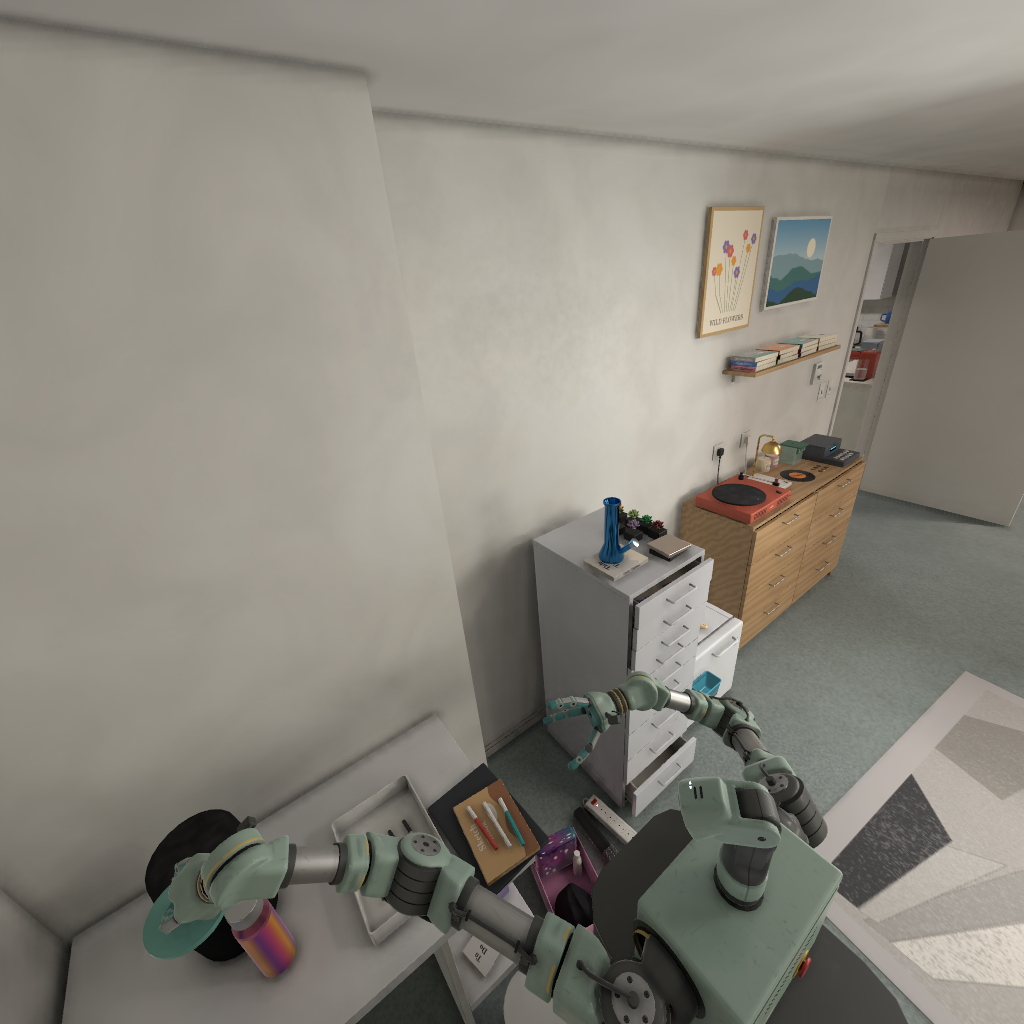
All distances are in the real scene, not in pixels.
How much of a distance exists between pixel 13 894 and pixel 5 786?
29.4cm

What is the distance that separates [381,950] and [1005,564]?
13.793ft

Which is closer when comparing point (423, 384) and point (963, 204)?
point (423, 384)

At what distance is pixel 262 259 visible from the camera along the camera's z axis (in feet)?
2.92

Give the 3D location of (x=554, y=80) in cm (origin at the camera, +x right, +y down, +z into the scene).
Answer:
(9.5, -96.0, 101.4)

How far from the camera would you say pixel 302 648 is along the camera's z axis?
1207 millimetres

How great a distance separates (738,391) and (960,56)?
1.41 m

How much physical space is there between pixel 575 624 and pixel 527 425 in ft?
2.49

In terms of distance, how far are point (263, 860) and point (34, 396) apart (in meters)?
0.84

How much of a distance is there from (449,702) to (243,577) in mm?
854

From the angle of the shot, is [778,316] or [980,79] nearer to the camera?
[980,79]

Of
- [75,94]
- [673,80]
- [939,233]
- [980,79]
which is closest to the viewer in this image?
[75,94]

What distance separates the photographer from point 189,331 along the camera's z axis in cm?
86.0

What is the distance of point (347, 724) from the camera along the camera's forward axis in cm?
137.4

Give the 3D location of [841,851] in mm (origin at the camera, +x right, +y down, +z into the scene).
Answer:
(1223, 1261, 1692)

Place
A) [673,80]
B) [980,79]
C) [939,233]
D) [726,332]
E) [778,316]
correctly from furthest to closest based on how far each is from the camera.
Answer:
[939,233], [778,316], [726,332], [980,79], [673,80]

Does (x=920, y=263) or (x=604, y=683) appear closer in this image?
(x=604, y=683)

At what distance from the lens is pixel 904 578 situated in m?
3.03

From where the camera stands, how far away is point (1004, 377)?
320.5 centimetres

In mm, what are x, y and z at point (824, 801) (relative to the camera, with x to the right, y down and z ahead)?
(1272, 1178, 1854)

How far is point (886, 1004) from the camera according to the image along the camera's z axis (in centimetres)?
70.5

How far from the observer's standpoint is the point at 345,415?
3.537 feet

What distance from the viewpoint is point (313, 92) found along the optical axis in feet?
2.80
